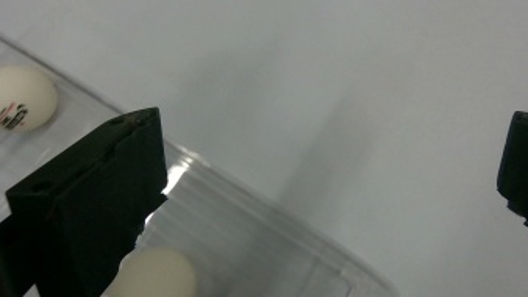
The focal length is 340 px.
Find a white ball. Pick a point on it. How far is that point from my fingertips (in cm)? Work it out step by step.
Where the fingertips would meet: pixel (328, 132), depth: about 11.4 cm
White ball: pixel (13, 97), depth: about 19.0 cm
Ahead = object depth - fingertip depth = 19.0 - 11.4 = 7.6 cm
Right of the fingertips: about -17.2 cm
Down from the fingertips: about -1.4 cm
Total distance = sqrt(ahead^2 + right^2 + down^2) = sqrt(7.6^2 + (-17.2)^2 + (-1.4)^2) = 18.9 cm
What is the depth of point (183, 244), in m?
0.20
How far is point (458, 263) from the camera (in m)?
0.20
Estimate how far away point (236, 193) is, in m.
0.21
